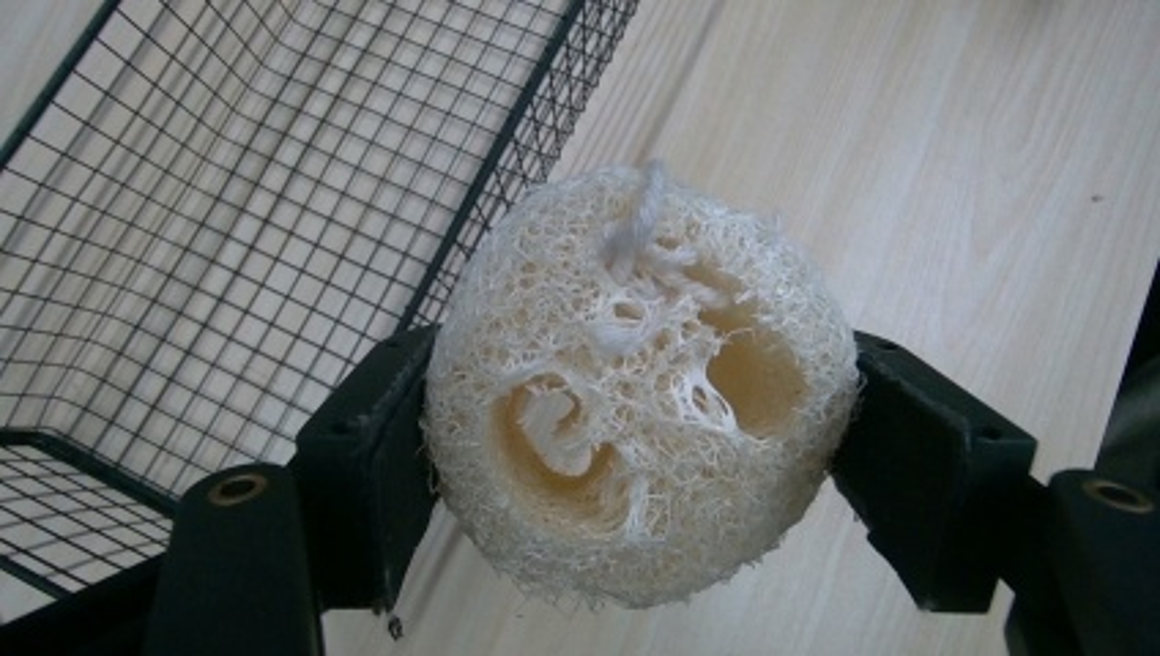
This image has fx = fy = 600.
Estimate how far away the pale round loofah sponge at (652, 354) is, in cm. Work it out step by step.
Physical size ≈ 5.3 cm
Endpoints: (540, 591), (723, 206)
Size in pixels = √((723 - 540)² + (591 - 206)²) = 426 px
Depth = focal length · physical size / size in pixels = 600 · 5.3 / 426 = 7.5 cm
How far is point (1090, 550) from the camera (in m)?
0.054
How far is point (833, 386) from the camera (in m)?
0.074
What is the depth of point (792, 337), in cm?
7.0
